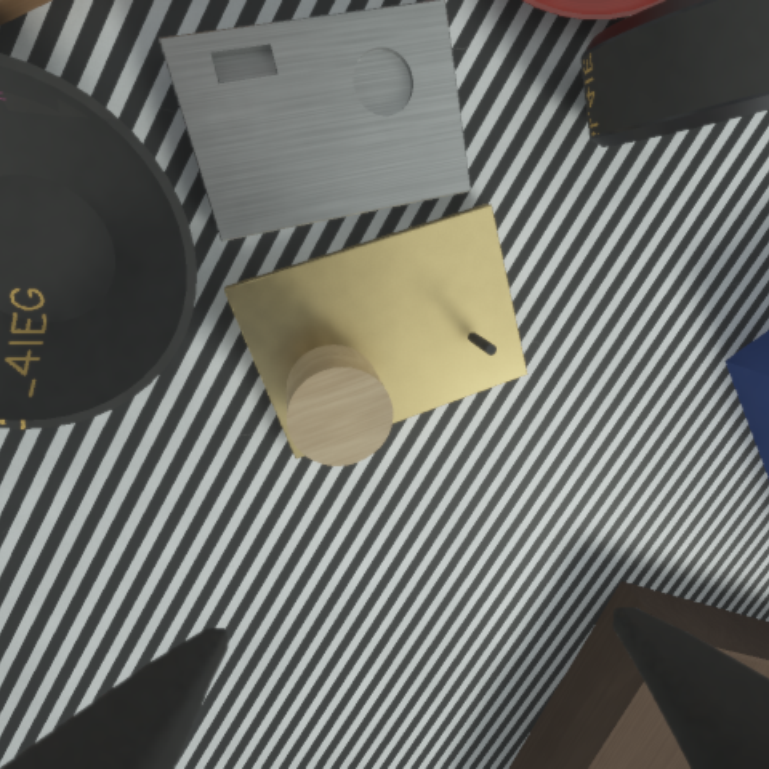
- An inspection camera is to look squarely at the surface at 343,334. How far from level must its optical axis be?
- 90°
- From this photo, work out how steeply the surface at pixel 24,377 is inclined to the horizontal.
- 42°
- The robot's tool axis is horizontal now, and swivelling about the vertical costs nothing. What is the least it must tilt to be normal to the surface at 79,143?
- 49°
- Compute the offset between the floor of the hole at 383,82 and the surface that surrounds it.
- 3 millimeters
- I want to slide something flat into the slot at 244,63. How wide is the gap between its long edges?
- 9 millimeters
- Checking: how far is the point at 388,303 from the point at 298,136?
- 67 millimeters
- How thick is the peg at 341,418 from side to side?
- 38 millimeters
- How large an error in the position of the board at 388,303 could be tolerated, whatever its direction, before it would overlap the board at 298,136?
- 7 millimeters
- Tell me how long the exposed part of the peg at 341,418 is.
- 32 millimeters
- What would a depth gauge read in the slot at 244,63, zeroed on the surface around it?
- 7 millimeters
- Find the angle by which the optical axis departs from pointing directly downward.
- 21°
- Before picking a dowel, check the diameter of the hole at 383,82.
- 21 millimeters
